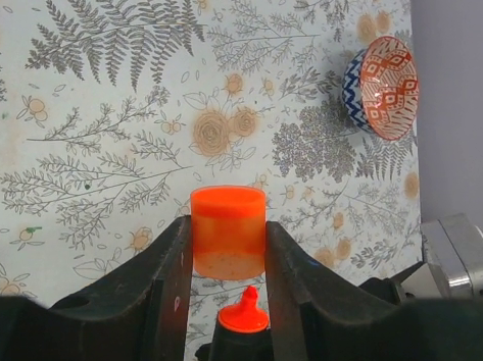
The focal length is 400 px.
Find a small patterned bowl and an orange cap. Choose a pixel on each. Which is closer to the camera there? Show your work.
Small patterned bowl: at (381, 85), depth ≈ 50.8 cm
Orange cap: at (243, 317), depth ≈ 20.4 cm
Comparison: 20.4 < 50.8
Answer: orange cap
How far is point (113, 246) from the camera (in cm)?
32.7
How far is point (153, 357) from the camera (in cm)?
6.8
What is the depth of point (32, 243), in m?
0.29
